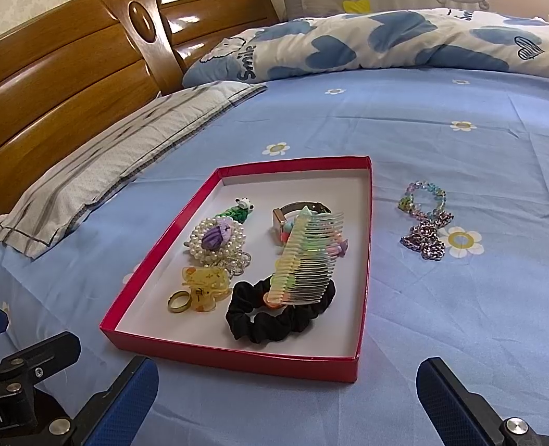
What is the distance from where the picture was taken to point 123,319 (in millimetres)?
266

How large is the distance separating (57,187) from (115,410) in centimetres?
61.5

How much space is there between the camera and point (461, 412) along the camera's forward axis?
68 mm

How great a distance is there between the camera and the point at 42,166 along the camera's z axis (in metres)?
0.759

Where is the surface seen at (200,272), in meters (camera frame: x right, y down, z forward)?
(-0.064, 0.043, 0.273)

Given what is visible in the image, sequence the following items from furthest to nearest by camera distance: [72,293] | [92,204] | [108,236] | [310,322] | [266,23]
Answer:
[266,23] → [92,204] → [108,236] → [72,293] → [310,322]

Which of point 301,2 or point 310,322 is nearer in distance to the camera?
point 310,322

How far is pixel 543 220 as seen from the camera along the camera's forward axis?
256 millimetres

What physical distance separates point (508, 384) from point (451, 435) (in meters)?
0.124

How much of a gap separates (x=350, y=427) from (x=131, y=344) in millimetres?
181

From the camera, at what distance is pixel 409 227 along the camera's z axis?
300 millimetres

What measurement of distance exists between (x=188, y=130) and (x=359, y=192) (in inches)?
19.78

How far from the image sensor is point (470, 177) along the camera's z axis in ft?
1.132

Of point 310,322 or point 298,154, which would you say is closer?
point 310,322

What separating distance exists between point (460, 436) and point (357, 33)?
39.84 inches

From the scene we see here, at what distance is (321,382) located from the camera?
0.186 metres

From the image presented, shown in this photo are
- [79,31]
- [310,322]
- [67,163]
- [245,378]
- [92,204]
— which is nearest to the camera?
[245,378]

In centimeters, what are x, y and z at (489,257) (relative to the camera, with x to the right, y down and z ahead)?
(19.2, 2.4, 24.1)

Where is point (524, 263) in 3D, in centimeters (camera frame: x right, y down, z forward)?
(22.3, 2.8, 22.2)

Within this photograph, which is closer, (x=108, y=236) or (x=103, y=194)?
(x=108, y=236)

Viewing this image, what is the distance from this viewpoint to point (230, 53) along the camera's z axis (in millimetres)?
979

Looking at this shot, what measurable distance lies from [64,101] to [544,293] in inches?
45.22

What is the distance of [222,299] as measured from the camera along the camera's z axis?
0.272 m
